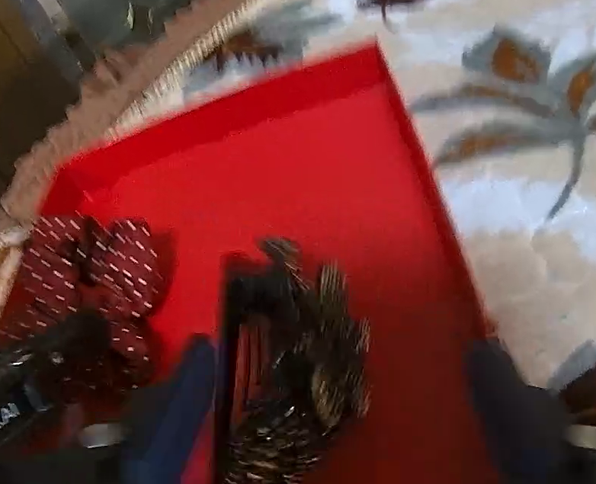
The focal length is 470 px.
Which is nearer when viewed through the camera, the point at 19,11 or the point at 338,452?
the point at 338,452

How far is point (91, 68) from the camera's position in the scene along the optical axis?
2.353 ft

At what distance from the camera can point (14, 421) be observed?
10.4cm

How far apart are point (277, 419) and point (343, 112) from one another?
0.187 meters

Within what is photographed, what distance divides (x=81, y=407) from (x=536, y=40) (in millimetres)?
337

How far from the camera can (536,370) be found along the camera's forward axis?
0.145 m

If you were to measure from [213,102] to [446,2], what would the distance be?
194mm

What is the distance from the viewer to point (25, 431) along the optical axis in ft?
0.352

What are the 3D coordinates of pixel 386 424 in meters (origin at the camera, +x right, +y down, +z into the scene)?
(0.030, 0.064, 0.151)

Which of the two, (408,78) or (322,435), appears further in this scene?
(408,78)

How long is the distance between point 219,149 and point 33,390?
0.210 metres

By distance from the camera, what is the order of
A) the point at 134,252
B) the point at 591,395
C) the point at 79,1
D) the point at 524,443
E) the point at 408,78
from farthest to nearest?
the point at 79,1 → the point at 408,78 → the point at 134,252 → the point at 591,395 → the point at 524,443

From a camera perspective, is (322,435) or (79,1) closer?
(322,435)

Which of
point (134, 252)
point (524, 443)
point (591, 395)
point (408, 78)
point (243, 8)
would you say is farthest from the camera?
point (243, 8)

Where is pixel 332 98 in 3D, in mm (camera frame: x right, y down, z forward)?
(20, -87, 277)

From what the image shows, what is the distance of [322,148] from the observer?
256mm

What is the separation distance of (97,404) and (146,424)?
13.8 cm

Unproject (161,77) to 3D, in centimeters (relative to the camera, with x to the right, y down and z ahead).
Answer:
(-12.7, -14.8, 39.9)

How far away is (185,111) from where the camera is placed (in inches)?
11.14

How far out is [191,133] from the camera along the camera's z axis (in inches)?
11.57

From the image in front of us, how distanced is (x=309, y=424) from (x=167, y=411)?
67 mm

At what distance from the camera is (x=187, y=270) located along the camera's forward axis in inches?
9.33

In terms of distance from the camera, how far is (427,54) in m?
0.280
